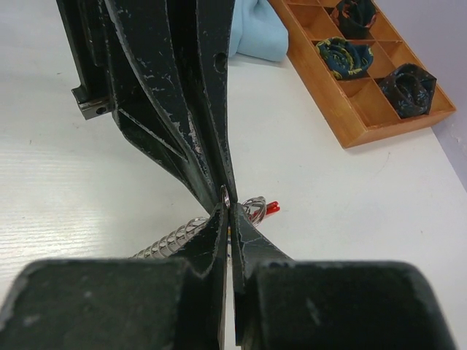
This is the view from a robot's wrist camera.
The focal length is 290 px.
Prompt: Give me the fingertip distance to the wooden tray at [357, 125]. Measure in cm.
Response: roughly 31.3 centimetres

